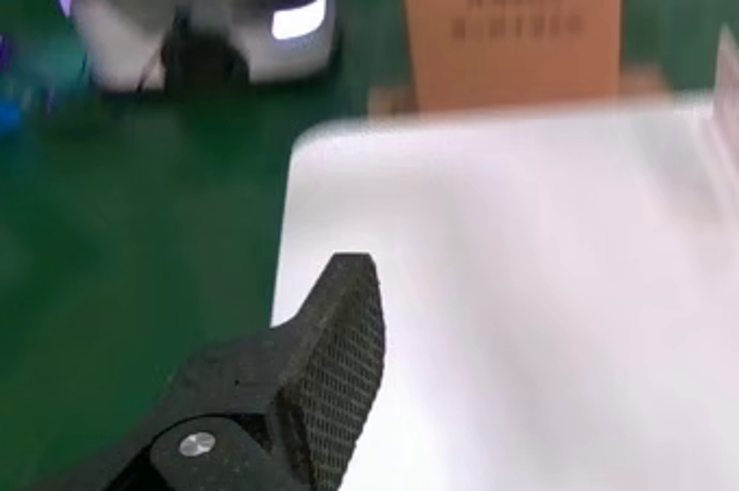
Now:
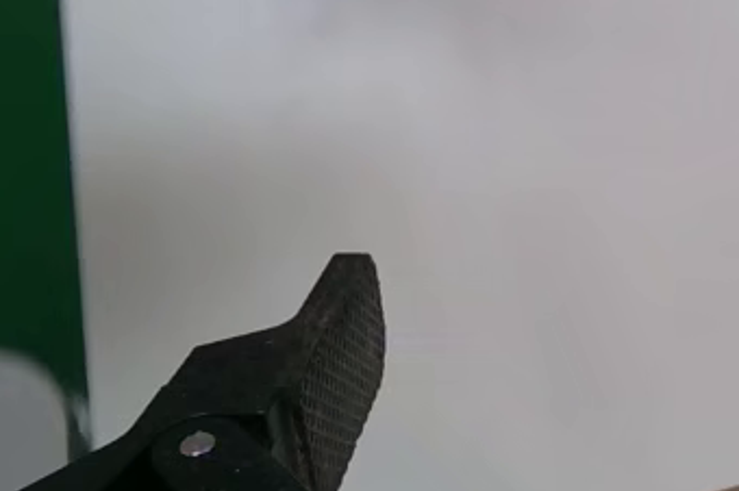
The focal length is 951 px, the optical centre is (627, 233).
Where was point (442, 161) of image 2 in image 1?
out of view
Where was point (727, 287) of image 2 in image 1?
out of view
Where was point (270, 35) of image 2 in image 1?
out of view
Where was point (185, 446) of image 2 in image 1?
on the gripper
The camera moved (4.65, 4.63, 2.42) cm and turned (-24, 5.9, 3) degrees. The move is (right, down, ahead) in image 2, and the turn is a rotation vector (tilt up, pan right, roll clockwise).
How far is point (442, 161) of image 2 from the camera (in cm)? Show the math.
In image 1: out of view, so can't triangulate
Depth ~ 56.6 cm
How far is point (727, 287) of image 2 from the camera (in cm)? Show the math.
In image 1: out of view, so can't triangulate
Depth ~ 53.8 cm
